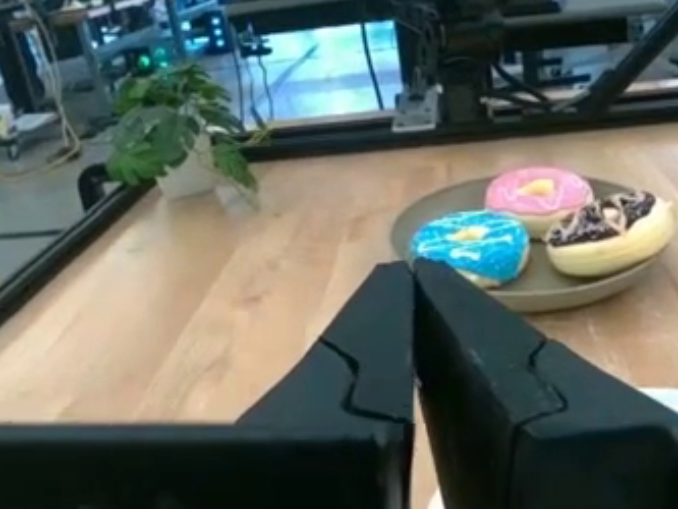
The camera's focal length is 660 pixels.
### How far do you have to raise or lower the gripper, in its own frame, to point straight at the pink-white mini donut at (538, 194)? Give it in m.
0.143 m down

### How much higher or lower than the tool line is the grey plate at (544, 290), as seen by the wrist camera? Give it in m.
0.169 m down

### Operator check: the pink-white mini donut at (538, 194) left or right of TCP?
Right

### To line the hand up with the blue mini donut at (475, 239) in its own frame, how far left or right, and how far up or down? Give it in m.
0.080 m right, 0.152 m down

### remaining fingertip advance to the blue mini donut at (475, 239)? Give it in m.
0.317 m

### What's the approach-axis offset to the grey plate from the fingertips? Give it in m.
0.276 m

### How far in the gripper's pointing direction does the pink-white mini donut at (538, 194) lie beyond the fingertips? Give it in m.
0.375 m

